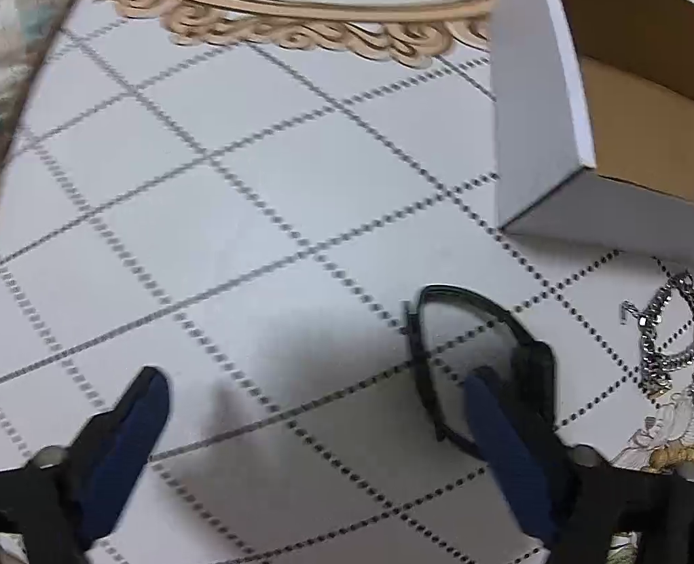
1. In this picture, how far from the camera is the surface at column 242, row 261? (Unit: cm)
About 16.6 cm.
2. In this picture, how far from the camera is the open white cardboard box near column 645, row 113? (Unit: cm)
About 18.2 cm.
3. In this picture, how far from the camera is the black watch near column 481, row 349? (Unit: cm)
About 16.5 cm.
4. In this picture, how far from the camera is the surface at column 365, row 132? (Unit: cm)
About 17.6 cm.
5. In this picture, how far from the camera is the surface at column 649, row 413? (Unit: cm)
About 16.3 cm.
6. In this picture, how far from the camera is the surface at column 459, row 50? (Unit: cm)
About 18.4 cm.
